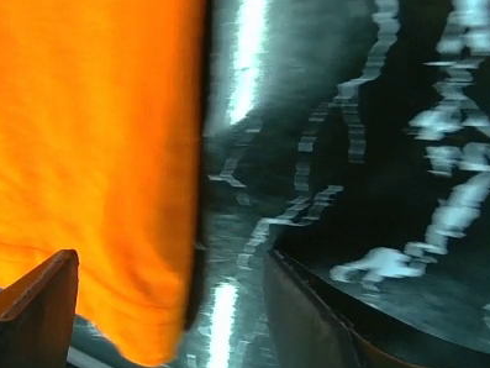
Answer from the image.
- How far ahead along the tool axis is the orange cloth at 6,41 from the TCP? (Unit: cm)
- approx. 6.3 centimetres
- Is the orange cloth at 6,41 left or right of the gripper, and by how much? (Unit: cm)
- left by 5.4 centimetres
